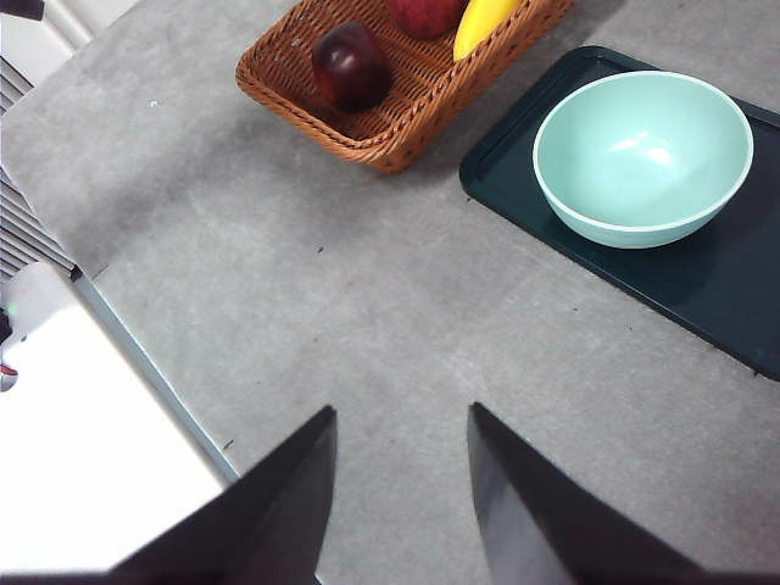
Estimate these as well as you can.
Operator: Is the bowl at (x=642, y=152) lost if only the right half of the frame is kept?
Robot: no
Operator: Would a small pan to the left move the tray at (x=713, y=280) closer to the edge of the picture?
Robot: yes
